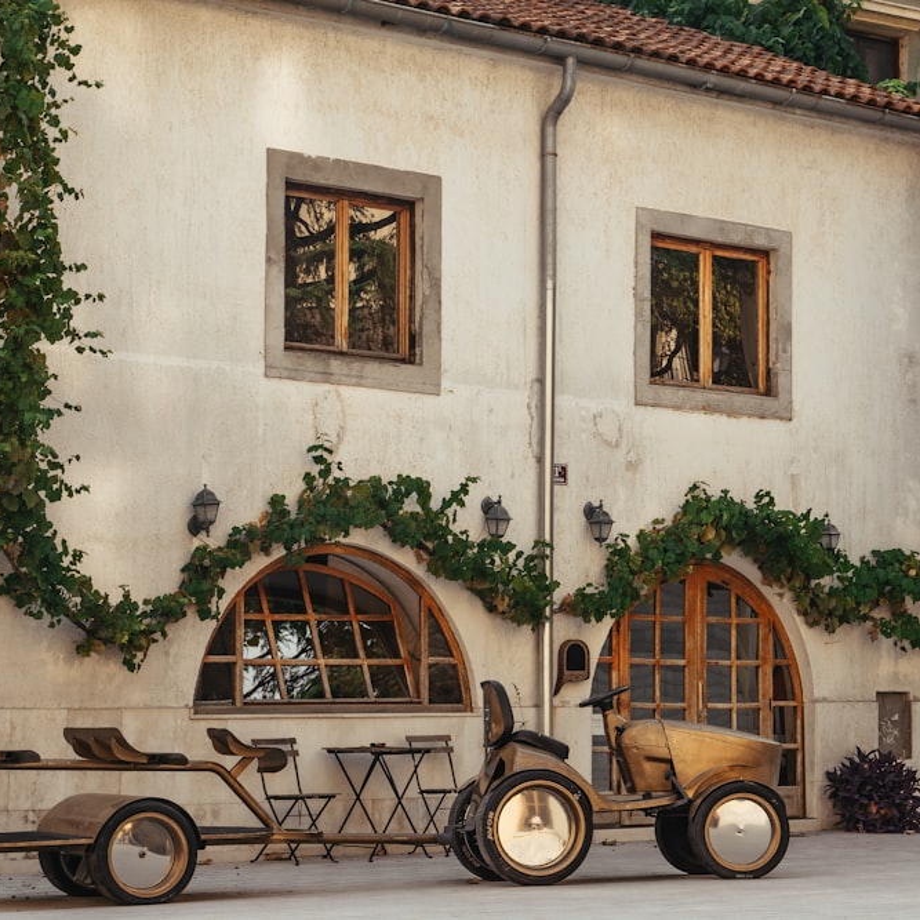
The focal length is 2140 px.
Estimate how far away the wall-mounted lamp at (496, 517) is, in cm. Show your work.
Edge pixels: (492, 497), (501, 538)
True size ≈ 30.9 cm
Apparent size = √((501 - 492)² + (538 - 497)²) = 42 px
Depth = focal length · true size / apparent size = 2140 · 30.9 / 42 = 1574.4 cm
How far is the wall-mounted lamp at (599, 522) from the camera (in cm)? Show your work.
Edge pixels: (587, 502), (606, 542)
True size ≈ 34.7 cm
Apparent size = √((606 - 587)² + (542 - 502)²) = 44 px
Depth = focal length · true size / apparent size = 2140 · 34.7 / 44 = 1687.7 cm
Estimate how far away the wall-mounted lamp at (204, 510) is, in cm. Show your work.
Edge pixels: (207, 486), (194, 537)
True size ≈ 35.5 cm
Apparent size = √((207 - 194)² + (537 - 486)²) = 53 px
Depth = focal length · true size / apparent size = 2140 · 35.5 / 53 = 1433.4 cm
